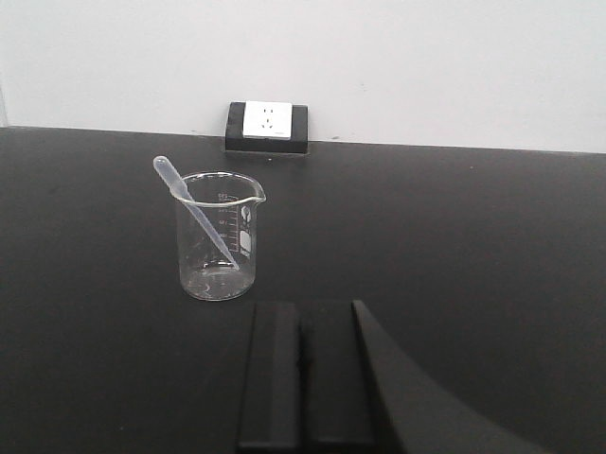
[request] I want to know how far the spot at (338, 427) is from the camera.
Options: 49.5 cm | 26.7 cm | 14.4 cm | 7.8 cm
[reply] 7.8 cm
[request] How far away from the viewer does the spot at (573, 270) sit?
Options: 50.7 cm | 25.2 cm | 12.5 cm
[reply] 50.7 cm
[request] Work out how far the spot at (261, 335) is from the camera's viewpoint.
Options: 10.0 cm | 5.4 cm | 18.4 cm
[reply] 10.0 cm
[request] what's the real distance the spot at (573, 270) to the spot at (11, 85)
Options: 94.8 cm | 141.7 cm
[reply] 94.8 cm
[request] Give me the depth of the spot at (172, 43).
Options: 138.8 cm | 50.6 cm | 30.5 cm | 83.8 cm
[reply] 83.8 cm
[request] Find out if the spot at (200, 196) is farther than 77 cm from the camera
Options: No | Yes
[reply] No
